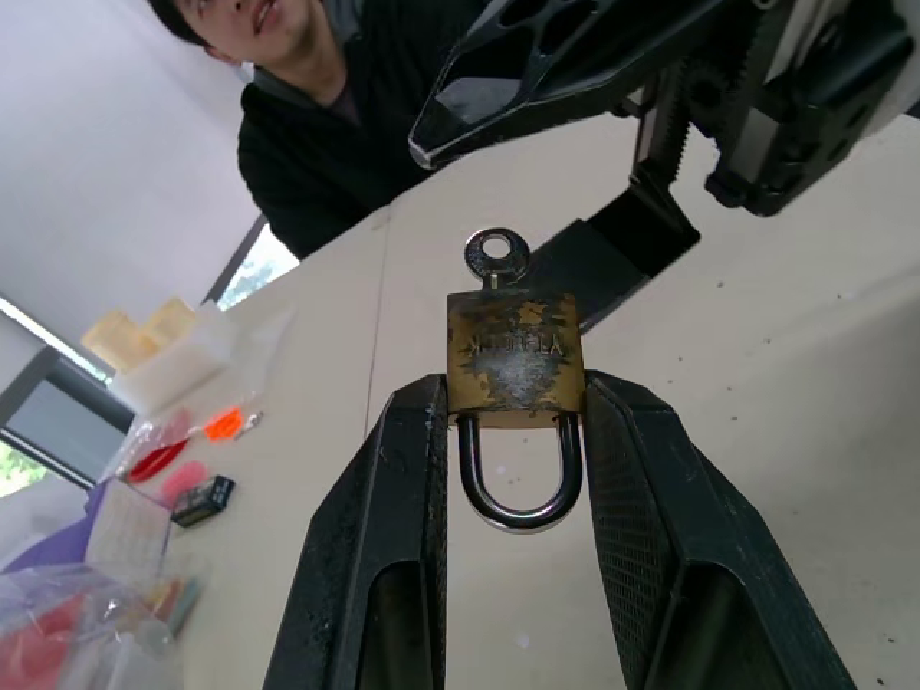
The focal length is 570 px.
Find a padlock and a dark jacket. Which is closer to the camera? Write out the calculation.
Padlock: at (515, 370), depth ≈ 9.8 cm
Dark jacket: at (318, 171), depth ≈ 84.5 cm
Comparison: 9.8 < 84.5
Closer to the camera: padlock
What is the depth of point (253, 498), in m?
0.39
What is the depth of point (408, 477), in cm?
6.9
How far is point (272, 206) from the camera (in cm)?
86.3
